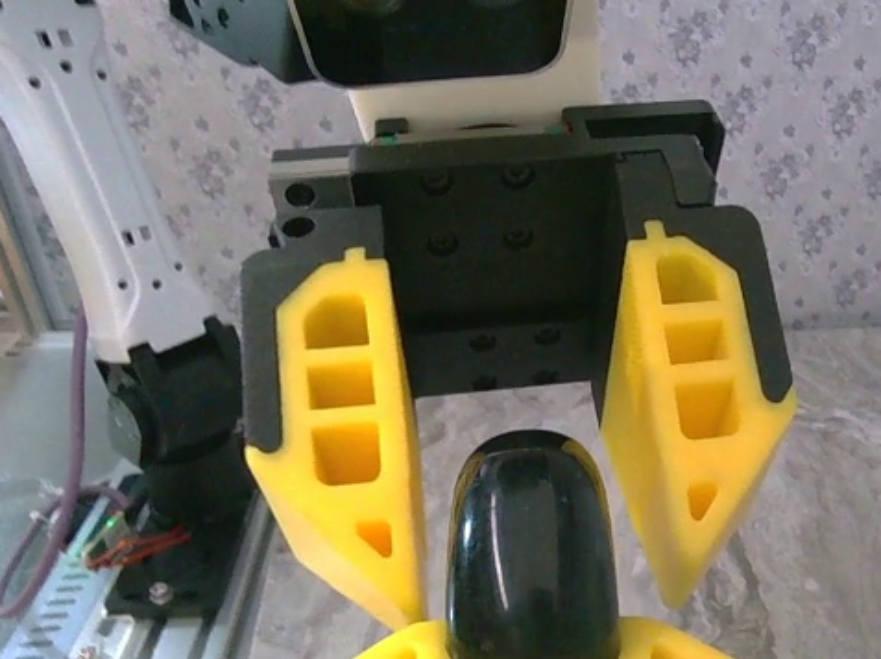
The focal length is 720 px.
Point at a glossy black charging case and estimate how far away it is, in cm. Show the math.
Pixel: (525, 597)
Edges: (448, 628), (618, 620)
Span in pixels = √((618 − 448)² + (628 − 620)²) = 170 px
True span ≈ 1.9 cm
Depth = focal length × true span / span in pixels = 720 × 1.9 / 170 = 8.0 cm
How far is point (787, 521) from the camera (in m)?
0.54
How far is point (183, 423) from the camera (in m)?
0.45
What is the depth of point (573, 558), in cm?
7.9
